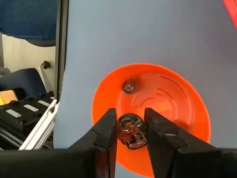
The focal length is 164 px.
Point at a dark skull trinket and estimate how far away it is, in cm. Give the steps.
Location: (131, 130)
Endpoints: (130, 113), (132, 150)
Span in pixels = sqrt((132 - 130)^2 + (150 - 113)^2) = 37 px
Real span ≈ 2.1 cm
Depth = focal length * real span / span in pixels = 164 * 2.1 / 37 = 9.3 cm
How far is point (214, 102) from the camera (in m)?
0.166
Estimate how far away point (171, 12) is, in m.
0.168
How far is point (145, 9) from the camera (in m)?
0.179
